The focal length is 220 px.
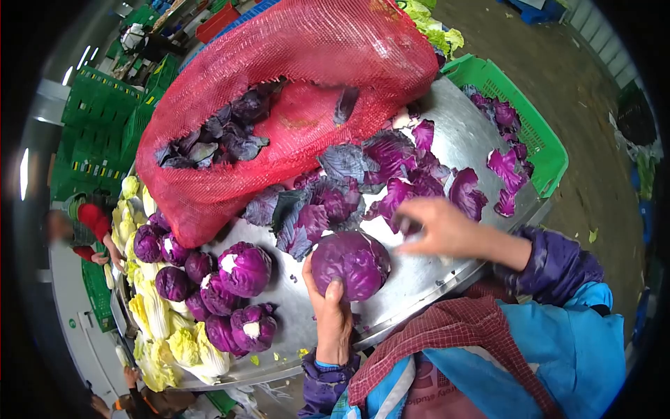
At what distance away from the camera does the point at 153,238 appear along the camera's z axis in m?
0.44

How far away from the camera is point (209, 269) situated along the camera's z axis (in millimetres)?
474

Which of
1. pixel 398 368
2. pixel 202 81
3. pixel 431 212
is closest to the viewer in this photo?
pixel 398 368

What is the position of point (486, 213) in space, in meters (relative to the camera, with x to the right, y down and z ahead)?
(0.297, -0.001, 0.371)

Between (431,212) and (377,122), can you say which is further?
(377,122)

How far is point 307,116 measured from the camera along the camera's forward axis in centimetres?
47.7

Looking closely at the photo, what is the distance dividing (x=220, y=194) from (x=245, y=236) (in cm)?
14.4

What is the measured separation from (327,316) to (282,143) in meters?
0.39

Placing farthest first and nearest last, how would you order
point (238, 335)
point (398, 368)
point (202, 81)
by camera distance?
point (238, 335) > point (202, 81) > point (398, 368)

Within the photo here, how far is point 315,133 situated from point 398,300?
40.7 centimetres

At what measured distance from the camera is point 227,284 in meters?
0.38

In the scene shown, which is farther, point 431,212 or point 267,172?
point 267,172

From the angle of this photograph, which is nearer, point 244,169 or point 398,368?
point 398,368

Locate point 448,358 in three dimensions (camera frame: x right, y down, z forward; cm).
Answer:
(11.2, 15.2, 16.8)

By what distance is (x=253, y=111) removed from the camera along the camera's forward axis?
456 mm

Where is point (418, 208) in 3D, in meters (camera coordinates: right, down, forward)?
(0.098, -0.007, 0.264)

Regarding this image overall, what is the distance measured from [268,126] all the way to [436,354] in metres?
0.57

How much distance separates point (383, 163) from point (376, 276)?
0.761 ft

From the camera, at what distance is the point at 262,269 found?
41.1cm

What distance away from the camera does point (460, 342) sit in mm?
177

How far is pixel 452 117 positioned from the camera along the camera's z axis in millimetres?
398

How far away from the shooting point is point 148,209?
0.54 metres

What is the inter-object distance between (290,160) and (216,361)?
0.58 meters
